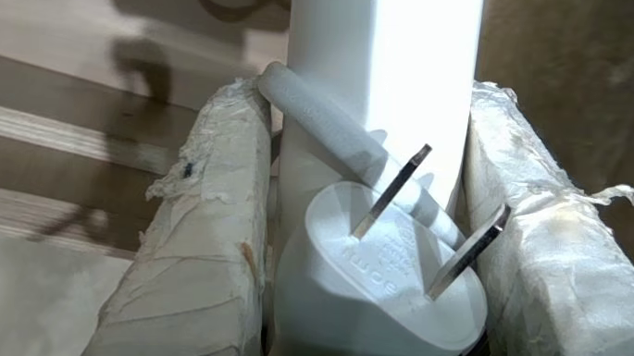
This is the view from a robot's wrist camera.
Question: What's the camera's distance to pixel [541, 123] in centimetres?
Answer: 45.3

Question: pixel [546, 119] further than 60 centimetres from cam
Yes or no?
Answer: no

Question: Distance from pixel [546, 119] to pixel [44, 34] in centimetres?
Answer: 37.8

Question: From the camera's point of view, is pixel [622, 27] more than 95 centimetres away? Yes or no?
Answer: no

